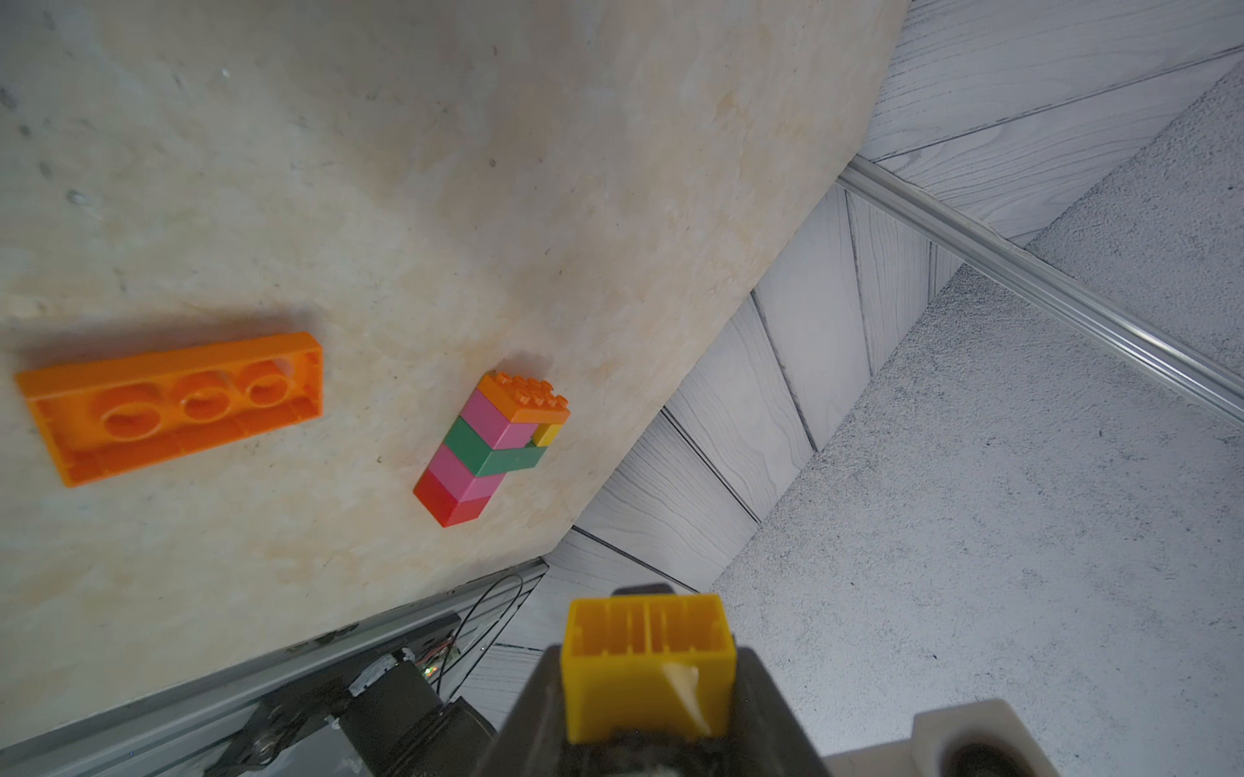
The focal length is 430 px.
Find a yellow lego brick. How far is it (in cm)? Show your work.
Pixel: (650, 649)
Edge pixels: (562, 670), (735, 665)
Size in the image = sqrt((735 - 562)^2 + (670 - 665)^2) = 173 px
True size: about 3.2 cm
Distance = focal length * true size / size in the image = 430 * 3.2 / 173 = 8.0 cm
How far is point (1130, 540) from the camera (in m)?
0.543
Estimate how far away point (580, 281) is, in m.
0.278
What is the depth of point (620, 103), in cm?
21.1
